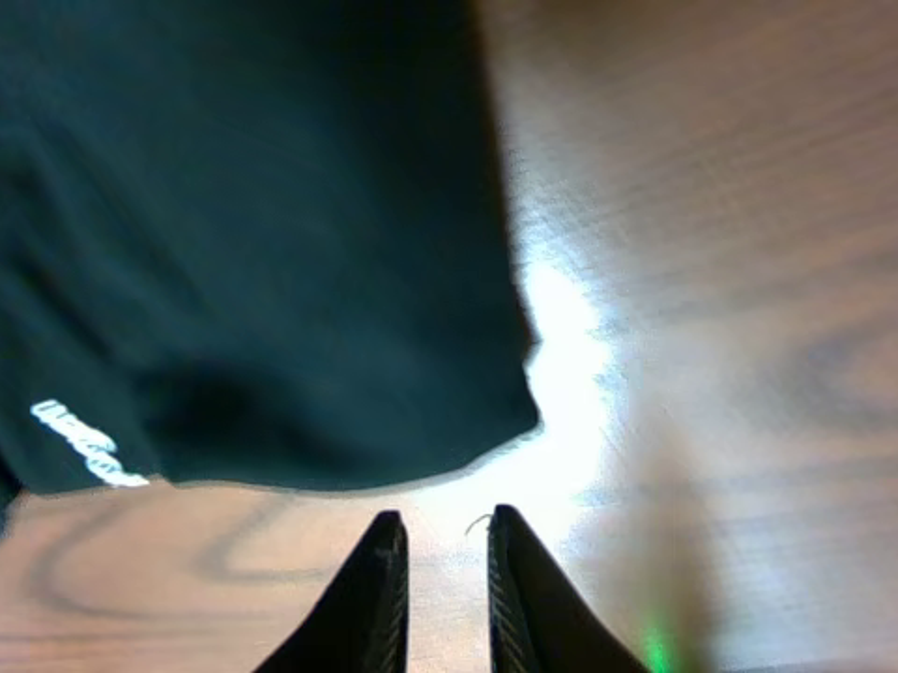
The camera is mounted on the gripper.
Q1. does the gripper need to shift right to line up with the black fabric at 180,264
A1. nope

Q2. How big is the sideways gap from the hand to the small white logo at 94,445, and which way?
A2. Approximately 11.3 cm to the left.

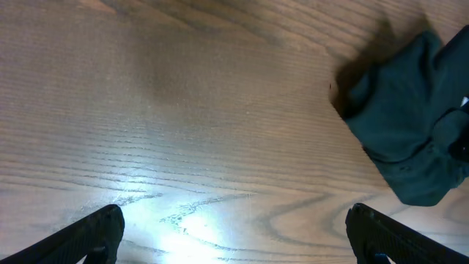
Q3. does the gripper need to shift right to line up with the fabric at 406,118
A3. yep

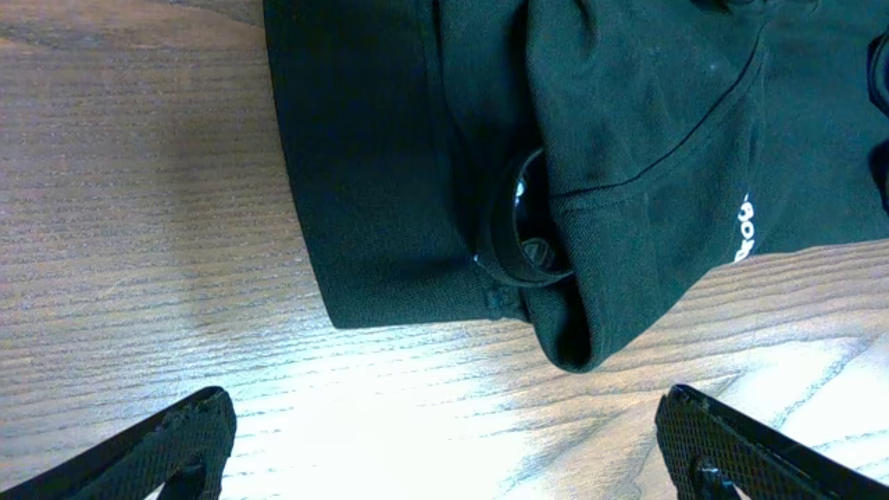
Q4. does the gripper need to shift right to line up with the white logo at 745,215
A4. yep

